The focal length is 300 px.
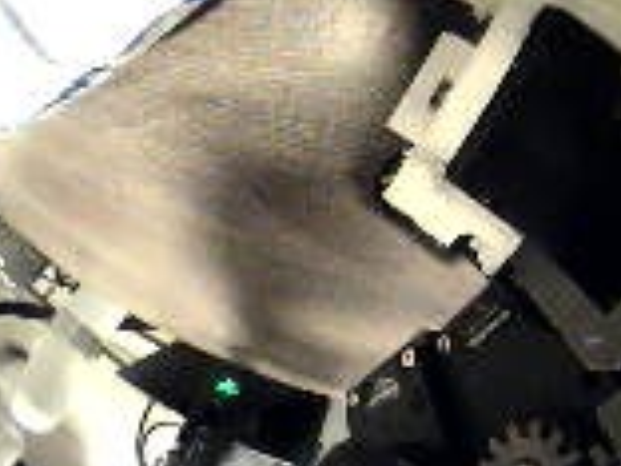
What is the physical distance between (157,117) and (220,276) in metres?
0.09

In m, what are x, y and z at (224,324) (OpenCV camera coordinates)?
(-0.062, 0.068, 0.217)

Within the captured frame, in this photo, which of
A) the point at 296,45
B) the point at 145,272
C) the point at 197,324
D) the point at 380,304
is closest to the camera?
the point at 296,45

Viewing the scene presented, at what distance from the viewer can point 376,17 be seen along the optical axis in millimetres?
52

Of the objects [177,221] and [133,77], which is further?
[177,221]

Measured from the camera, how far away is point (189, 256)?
0.16 m

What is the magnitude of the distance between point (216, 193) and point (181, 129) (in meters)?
0.03

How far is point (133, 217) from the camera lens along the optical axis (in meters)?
0.15

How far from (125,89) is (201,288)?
127 millimetres

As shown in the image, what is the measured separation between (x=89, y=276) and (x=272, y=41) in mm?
355

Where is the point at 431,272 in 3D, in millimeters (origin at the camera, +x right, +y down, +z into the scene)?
(43, 15, 105)

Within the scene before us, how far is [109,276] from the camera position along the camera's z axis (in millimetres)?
258

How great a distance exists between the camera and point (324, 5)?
53mm

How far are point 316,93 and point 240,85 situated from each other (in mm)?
22

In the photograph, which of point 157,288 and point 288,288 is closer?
point 288,288

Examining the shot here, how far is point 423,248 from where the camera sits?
0.319ft

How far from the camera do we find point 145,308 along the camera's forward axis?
281 millimetres

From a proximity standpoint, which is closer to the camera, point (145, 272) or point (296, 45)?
point (296, 45)

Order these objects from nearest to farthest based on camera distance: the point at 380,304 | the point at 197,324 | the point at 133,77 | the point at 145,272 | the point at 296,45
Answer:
the point at 296,45 < the point at 133,77 < the point at 380,304 < the point at 145,272 < the point at 197,324

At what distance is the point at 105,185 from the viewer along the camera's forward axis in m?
0.14

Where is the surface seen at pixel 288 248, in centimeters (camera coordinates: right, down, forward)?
(-0.9, 0.7, 12.1)

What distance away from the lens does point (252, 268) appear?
14.3 cm

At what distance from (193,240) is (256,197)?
0.06m
